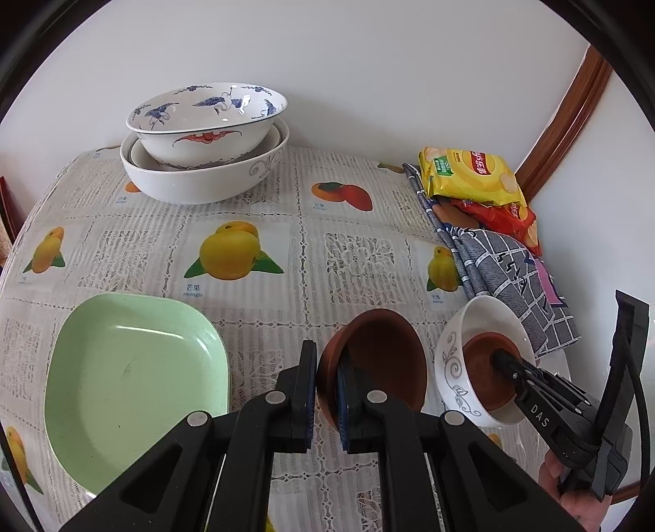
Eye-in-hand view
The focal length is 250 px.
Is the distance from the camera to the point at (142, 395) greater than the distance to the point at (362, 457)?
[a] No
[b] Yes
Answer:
[a]
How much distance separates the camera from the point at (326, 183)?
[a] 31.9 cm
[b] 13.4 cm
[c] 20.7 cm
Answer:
[a]
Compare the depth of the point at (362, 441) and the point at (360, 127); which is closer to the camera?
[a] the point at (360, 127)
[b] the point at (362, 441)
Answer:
[b]
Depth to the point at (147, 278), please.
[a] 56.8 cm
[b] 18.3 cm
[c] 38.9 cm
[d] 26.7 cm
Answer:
[b]
